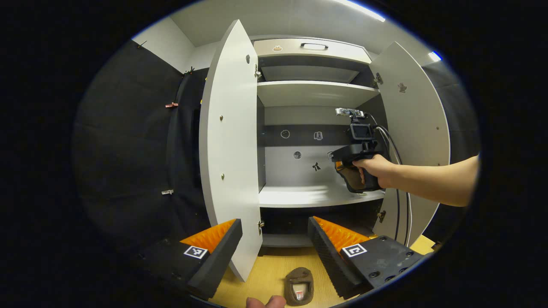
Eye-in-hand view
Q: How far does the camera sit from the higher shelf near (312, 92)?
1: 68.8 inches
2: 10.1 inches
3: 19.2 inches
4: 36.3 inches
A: 3: 19.2 inches
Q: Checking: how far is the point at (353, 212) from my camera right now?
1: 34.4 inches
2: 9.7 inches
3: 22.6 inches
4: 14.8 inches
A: 3: 22.6 inches
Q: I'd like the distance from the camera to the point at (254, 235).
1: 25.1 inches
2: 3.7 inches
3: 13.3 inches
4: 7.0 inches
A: 3: 13.3 inches
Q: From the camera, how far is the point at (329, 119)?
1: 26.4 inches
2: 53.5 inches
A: 1: 26.4 inches
